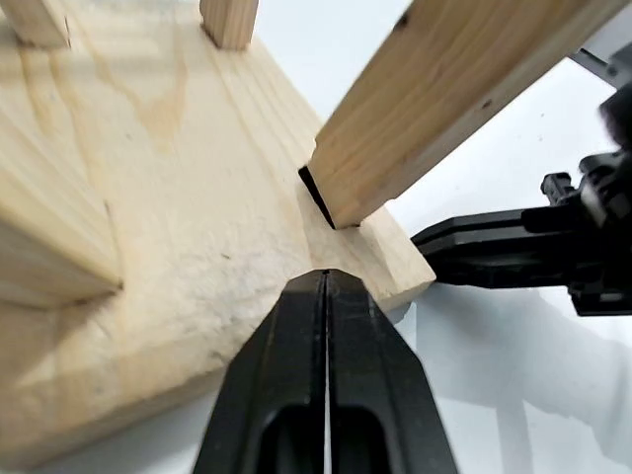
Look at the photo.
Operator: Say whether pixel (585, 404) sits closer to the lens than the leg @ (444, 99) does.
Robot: No
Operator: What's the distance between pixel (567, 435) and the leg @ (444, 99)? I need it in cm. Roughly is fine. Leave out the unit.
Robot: 15
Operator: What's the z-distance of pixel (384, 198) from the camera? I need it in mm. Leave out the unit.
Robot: 115
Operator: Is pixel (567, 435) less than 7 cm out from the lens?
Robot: No
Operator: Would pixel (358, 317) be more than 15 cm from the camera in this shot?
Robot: No
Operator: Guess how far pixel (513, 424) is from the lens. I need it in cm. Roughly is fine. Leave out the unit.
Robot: 13
